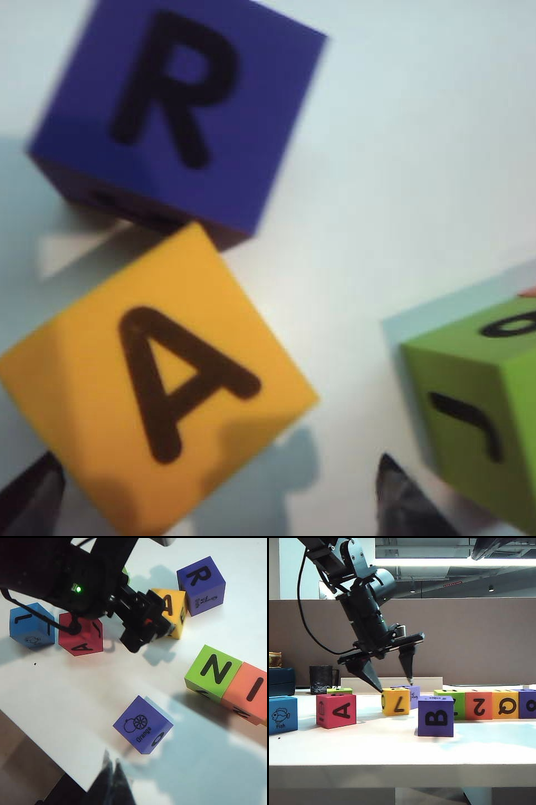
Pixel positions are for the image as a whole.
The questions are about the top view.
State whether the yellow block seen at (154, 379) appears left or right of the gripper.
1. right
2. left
2
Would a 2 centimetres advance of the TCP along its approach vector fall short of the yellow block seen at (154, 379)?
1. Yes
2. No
2
